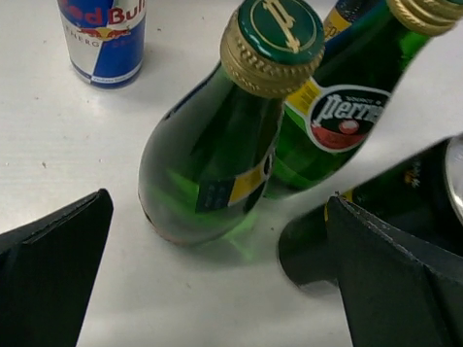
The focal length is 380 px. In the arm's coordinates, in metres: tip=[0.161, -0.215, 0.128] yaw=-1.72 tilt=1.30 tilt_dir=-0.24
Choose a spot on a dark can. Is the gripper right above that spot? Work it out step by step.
Dark can: pixel (452, 204)
Spot straight below the gripper: (197, 224)
Offset right in the picture ≈ 0.082 m
Offset up in the picture ≈ -0.003 m
Picture right, in the arm's axes = (cos(yaw), sin(yaw)) = (cos(-1.72), sin(-1.72)) = (-0.149, -0.989)
Picture up, in the arm's axes = (-sin(yaw), cos(yaw)) = (0.989, -0.149)
Move = offset right · picture right + offset up · picture up = 0.082 · (-0.149, -0.989) + (-0.003) · (0.989, -0.149) = (-0.015, -0.081) m
New position = tip + move = (0.161, -0.215) + (-0.015, -0.081) = (0.146, -0.296) m
Length of the move = √((-0.015)² + (-0.081)²) = 0.082 m
Lined up (within 0.02 m)? 0.082 ≥ 0.02, so no
